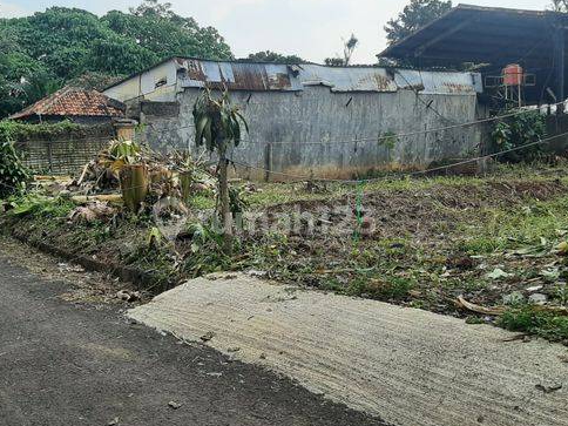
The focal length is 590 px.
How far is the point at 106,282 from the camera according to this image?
21.6ft

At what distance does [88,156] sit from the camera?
45.4 feet

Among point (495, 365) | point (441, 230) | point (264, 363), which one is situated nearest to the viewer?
point (495, 365)

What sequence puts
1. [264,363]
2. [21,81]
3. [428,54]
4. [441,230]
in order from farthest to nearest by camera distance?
[21,81]
[428,54]
[441,230]
[264,363]

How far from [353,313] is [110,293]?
9.51ft

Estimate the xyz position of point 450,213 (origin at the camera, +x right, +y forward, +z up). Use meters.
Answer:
(2.50, 9.02, 0.00)

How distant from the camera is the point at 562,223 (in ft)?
24.3

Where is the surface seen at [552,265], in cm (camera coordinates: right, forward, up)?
(219, 491, -43)

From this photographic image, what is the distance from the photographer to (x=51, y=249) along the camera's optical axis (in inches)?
323

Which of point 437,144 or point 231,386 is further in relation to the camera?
point 437,144

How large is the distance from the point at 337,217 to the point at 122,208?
3148 mm

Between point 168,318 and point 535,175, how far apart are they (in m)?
11.4

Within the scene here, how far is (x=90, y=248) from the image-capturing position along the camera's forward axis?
7618 mm

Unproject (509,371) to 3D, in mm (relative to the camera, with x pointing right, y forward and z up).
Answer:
(1200, 3184, -843)

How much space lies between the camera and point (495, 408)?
2984 mm

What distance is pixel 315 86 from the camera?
16092 millimetres

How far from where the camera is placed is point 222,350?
4.25m

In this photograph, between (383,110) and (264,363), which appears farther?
(383,110)

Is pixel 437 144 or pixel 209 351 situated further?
pixel 437 144

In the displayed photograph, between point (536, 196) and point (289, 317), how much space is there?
7.67 m

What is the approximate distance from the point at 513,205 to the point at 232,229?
17.9 ft

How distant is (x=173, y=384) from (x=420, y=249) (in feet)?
11.0

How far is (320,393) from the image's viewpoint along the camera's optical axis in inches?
138
